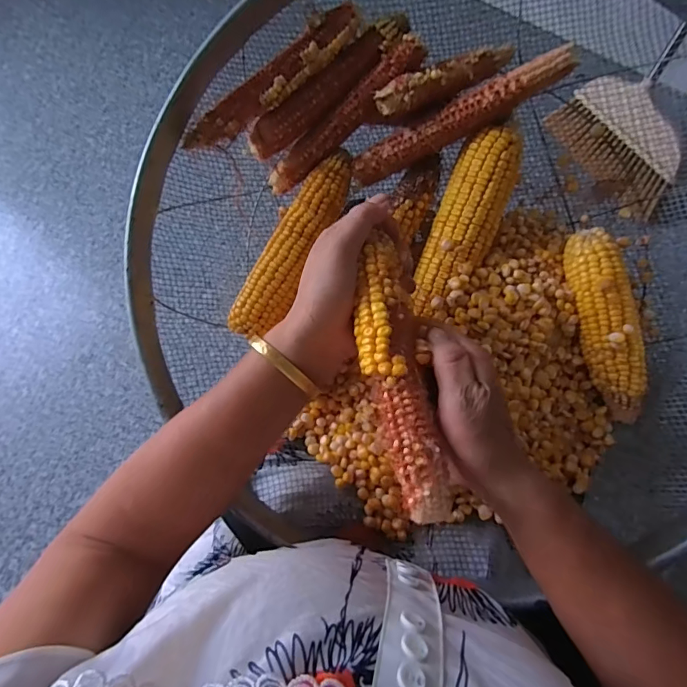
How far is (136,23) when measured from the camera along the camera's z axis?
109.6 cm

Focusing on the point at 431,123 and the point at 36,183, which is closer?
the point at 431,123

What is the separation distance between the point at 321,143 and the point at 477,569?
0.38 metres

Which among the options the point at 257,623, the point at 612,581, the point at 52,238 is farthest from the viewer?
the point at 52,238

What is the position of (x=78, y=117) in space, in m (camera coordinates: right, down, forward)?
(-0.614, -0.526, 1.014)

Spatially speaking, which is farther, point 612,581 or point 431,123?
point 431,123

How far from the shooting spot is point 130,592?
278mm

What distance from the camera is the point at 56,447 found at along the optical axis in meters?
0.77

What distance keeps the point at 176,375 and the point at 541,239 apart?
34.9 cm

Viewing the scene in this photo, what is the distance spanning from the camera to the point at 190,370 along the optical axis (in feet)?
1.29

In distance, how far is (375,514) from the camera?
38.3 centimetres

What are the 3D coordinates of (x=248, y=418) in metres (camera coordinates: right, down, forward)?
(-0.064, 0.050, 0.300)

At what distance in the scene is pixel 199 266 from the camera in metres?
0.41

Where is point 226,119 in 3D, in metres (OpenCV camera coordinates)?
(-0.097, -0.186, 0.364)

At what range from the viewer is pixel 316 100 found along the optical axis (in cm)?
38.0

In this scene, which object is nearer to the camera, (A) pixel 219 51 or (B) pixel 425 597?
(B) pixel 425 597

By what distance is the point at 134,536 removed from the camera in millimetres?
294

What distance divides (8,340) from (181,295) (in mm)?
654

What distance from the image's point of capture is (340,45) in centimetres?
36.4

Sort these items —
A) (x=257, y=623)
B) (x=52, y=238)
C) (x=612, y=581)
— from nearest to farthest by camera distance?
(x=257, y=623), (x=612, y=581), (x=52, y=238)

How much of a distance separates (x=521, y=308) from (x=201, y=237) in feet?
0.96

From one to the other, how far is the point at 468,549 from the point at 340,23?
440 millimetres

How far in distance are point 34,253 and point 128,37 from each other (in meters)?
0.61
